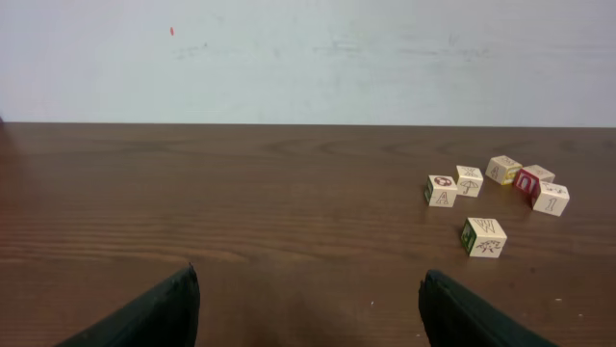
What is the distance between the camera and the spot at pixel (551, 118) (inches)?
24.8 inches.
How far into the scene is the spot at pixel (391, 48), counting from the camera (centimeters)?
54.6 centimeters.
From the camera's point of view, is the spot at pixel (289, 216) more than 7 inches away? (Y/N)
Y.
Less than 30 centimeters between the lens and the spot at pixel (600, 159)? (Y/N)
N.
